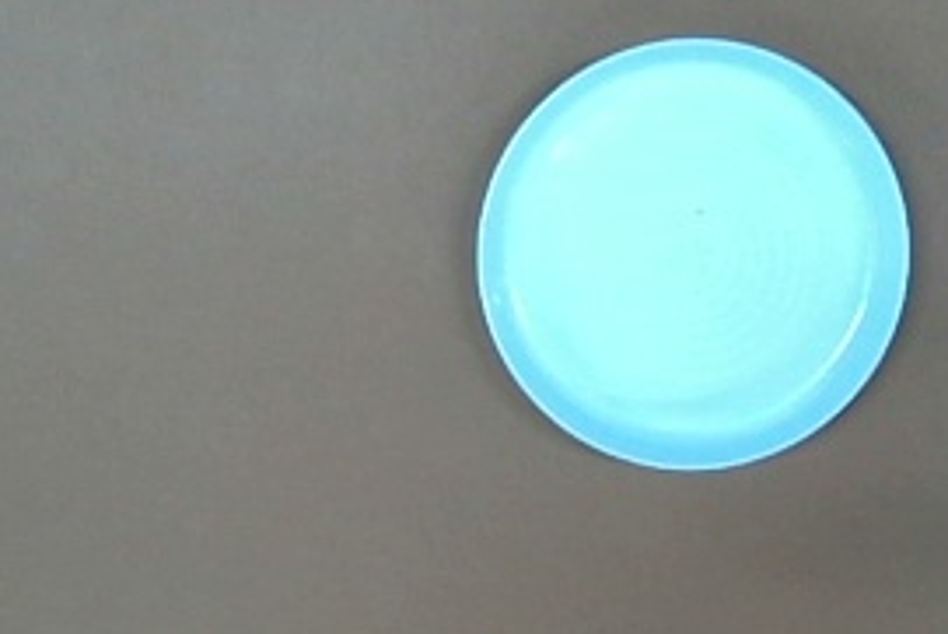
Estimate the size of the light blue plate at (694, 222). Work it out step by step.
Physical size ≈ 18.5 cm
Edge pixels: (694, 40), (694, 467)
Size in pixels = 467 − 40 = 427 px
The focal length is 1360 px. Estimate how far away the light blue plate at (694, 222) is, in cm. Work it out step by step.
Distance from the camera = focal length × physical size / size in pixels = 1360 × 18.5 / 427 = 58.9 cm
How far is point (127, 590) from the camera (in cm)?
64.9
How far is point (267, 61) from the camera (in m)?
0.599
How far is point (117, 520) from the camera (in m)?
0.643
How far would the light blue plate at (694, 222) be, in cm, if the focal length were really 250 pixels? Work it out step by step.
Distance from the camera = focal length × physical size / size in pixels = 250 × 18.5 / 427 = 10.8 cm
